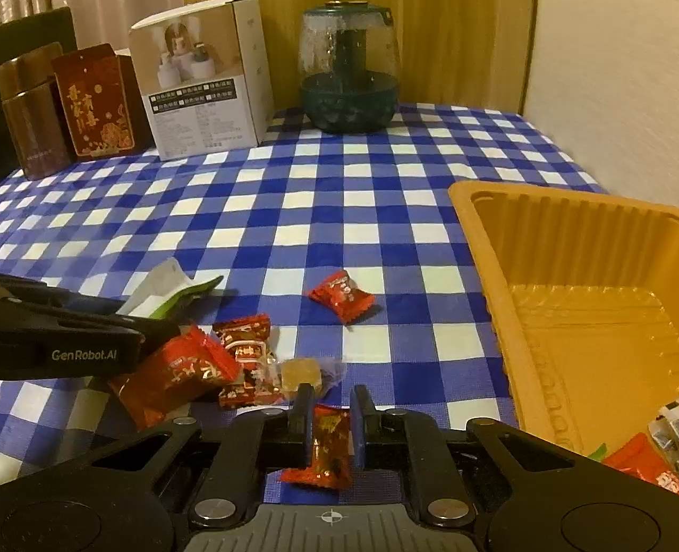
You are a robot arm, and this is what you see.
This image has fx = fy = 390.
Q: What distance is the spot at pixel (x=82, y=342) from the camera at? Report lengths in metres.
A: It's about 0.127 m away.
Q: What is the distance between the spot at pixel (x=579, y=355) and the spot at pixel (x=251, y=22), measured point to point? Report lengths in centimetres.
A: It's about 47.8 cm.
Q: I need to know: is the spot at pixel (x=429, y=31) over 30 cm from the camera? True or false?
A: True
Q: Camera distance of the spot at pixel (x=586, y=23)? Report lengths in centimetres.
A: Approximately 34.2 cm.
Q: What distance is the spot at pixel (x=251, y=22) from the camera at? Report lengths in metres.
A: The camera is 0.404 m from the spot at pixel (x=251, y=22).
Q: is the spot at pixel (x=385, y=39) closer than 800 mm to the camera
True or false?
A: True
